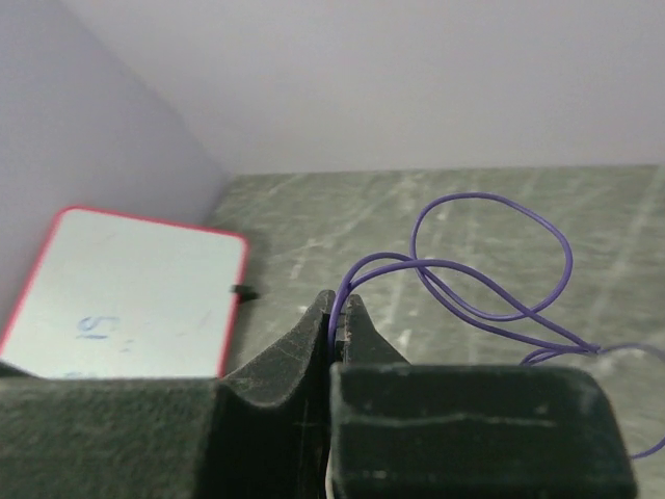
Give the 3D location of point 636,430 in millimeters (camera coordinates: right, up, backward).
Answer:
(293, -175, -414)

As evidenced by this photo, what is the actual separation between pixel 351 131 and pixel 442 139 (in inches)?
5.92

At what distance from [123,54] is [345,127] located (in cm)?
41.3

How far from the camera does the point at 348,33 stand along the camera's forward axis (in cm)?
57.1

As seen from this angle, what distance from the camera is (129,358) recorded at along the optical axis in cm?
66.3

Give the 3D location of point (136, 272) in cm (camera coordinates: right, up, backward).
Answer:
(-30.4, -3.6, -71.9)

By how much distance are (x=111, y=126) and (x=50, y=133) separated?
0.10m

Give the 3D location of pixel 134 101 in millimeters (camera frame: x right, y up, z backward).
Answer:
(-357, 268, -831)

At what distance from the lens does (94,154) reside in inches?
30.71

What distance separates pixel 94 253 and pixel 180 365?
226 millimetres

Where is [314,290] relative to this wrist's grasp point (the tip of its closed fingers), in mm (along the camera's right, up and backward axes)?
(-30, -46, -559)

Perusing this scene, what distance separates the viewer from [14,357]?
0.64 metres

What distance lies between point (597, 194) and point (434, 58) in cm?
27.2

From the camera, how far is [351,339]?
100mm

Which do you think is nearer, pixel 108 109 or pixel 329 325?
pixel 329 325

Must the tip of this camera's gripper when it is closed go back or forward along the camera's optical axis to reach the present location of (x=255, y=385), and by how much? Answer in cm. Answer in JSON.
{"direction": "back", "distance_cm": 7.3}

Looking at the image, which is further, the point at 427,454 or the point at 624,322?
the point at 624,322

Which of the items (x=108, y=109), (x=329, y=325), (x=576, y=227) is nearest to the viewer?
(x=329, y=325)

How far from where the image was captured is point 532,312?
504 millimetres

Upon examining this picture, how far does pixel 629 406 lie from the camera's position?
0.43 m

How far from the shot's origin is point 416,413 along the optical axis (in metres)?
0.03

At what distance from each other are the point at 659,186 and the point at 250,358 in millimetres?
603

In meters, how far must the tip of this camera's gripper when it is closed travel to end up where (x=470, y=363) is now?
0.43

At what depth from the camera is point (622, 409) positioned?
0.43 meters

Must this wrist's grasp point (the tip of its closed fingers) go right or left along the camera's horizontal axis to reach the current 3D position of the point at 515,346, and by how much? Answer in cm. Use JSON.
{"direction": "right", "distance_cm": 21.1}

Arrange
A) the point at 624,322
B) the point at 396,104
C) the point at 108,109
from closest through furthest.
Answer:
the point at 624,322 < the point at 396,104 < the point at 108,109

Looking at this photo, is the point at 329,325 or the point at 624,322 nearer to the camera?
the point at 329,325
